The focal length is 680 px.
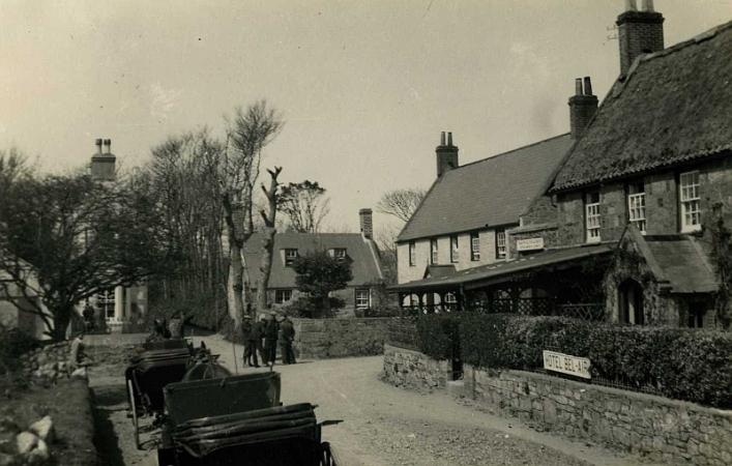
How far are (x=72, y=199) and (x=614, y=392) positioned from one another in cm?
1588

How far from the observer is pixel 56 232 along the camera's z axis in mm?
19984

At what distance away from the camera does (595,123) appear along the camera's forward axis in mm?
24266

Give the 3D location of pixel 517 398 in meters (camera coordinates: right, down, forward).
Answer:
(3.40, 3.71, 15.35)

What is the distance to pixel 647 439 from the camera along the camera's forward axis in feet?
37.0

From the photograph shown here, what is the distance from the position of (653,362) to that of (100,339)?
2041 centimetres

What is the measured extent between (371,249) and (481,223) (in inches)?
738

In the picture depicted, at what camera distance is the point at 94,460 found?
902 centimetres

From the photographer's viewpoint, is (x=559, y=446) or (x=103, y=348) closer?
(x=559, y=446)

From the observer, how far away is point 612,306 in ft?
58.1

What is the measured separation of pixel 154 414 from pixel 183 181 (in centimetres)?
4099

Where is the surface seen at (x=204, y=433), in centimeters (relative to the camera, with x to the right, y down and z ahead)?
(-171, 212, 724)

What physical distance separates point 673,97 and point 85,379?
18694 millimetres

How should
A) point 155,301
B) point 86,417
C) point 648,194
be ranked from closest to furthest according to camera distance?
1. point 86,417
2. point 648,194
3. point 155,301

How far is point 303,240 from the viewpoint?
54.7 meters

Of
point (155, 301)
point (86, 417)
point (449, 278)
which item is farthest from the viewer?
point (155, 301)

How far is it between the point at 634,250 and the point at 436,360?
6.25 m

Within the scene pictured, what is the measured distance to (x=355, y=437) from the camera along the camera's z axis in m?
13.5

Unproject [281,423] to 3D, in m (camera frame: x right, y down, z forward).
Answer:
(-0.93, 2.07, 7.45)

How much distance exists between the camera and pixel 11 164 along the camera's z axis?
18.0 m

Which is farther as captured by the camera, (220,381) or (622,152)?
(622,152)

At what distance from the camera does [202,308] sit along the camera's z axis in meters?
45.4

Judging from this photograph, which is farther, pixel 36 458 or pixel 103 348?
pixel 103 348
